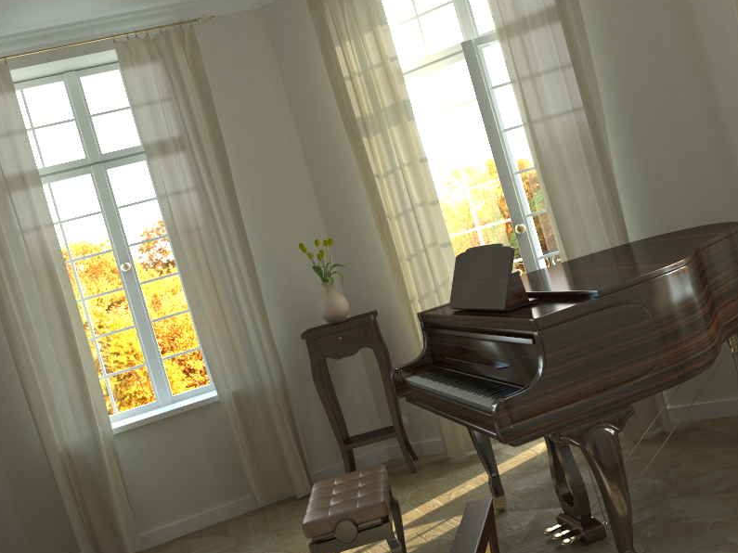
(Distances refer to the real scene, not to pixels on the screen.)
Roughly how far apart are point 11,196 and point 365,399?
9.22 ft

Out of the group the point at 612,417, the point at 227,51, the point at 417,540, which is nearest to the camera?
the point at 612,417

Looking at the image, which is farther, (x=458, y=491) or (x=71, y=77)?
(x=71, y=77)

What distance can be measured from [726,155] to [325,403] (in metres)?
3.01

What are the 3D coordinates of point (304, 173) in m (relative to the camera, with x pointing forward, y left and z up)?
(6.09, 0.47, 0.76)

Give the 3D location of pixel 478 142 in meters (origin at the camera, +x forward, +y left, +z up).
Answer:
(5.72, -0.77, 0.94)

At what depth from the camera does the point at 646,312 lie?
3144 millimetres

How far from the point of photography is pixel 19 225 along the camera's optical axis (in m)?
5.44

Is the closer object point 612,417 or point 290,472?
point 612,417

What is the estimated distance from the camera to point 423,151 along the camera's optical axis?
5417 mm

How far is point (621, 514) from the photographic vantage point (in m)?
3.10

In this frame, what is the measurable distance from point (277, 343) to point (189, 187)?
1.28 metres

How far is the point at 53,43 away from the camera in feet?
18.7

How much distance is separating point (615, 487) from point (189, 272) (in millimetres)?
3497

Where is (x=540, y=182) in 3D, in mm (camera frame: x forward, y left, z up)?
(5059, -1066, 585)

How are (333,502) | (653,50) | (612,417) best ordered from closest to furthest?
(612,417) < (333,502) < (653,50)

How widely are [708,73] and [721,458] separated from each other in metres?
2.13

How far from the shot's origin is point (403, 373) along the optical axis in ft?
14.5

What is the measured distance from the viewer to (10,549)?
18.3 ft

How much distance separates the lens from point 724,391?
4902mm

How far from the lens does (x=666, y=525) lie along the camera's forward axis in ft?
12.2

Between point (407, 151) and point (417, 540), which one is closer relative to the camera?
point (417, 540)

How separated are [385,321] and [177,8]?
2.69 meters
